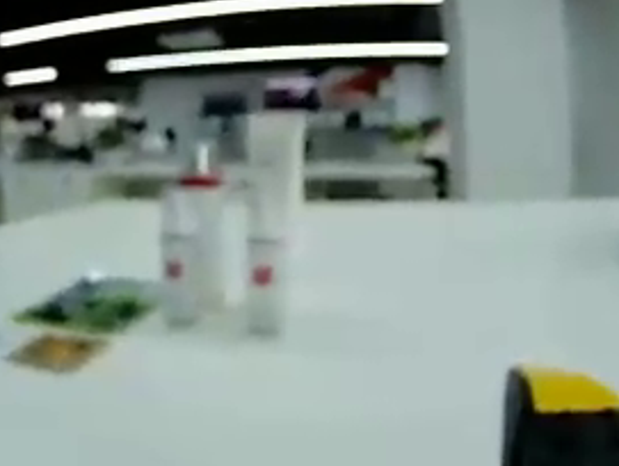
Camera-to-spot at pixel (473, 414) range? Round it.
11 inches
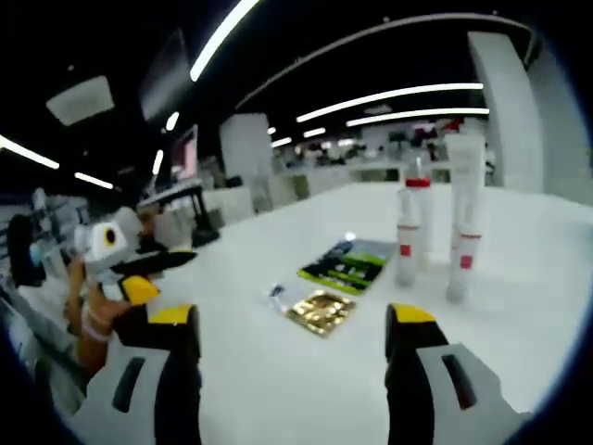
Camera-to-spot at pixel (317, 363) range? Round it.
6 inches
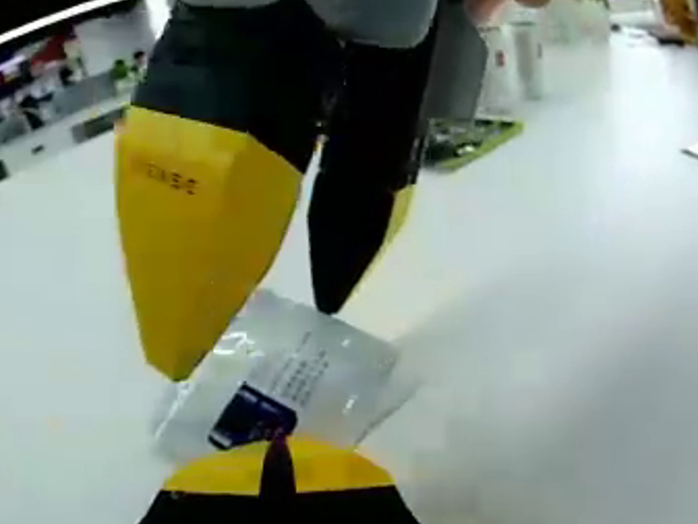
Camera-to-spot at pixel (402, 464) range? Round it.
4 inches
